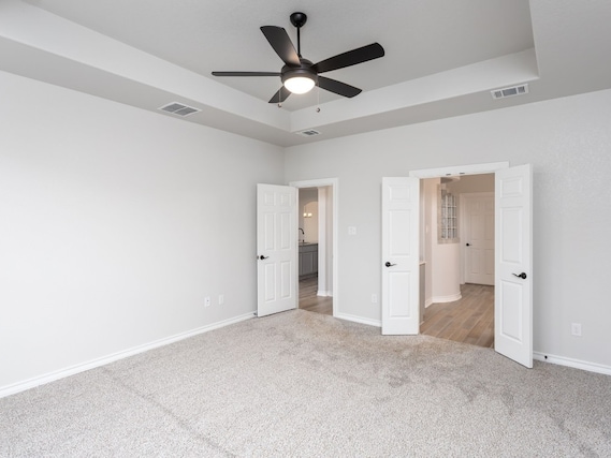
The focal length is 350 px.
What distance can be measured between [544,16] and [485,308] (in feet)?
15.3

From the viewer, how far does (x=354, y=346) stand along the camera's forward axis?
3971mm

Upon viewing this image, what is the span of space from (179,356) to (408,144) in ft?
12.2

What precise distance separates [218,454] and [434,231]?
487 centimetres

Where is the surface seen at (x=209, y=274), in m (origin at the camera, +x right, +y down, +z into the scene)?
(-1.28, 0.60, 4.65)

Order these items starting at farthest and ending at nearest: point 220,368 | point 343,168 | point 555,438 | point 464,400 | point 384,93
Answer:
point 343,168
point 384,93
point 220,368
point 464,400
point 555,438

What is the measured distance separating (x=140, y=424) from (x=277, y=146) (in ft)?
14.0

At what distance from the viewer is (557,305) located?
357cm

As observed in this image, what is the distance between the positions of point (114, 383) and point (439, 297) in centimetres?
508

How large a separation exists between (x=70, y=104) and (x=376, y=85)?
3131mm

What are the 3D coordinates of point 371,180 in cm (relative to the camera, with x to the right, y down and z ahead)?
(91, -67, 485)

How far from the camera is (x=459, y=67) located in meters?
3.51

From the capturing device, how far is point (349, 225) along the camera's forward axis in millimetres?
5070

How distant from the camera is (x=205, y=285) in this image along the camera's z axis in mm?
4591

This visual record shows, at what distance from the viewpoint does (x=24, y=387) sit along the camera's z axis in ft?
9.82

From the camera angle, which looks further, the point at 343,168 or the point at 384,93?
the point at 343,168

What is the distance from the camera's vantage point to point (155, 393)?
2.90 meters

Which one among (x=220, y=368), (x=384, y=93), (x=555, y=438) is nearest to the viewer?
(x=555, y=438)

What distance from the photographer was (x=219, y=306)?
476 cm

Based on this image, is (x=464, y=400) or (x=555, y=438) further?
(x=464, y=400)

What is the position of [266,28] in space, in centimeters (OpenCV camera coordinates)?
(-22, -114, 198)

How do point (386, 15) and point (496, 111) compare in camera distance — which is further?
point (496, 111)

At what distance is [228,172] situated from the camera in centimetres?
488
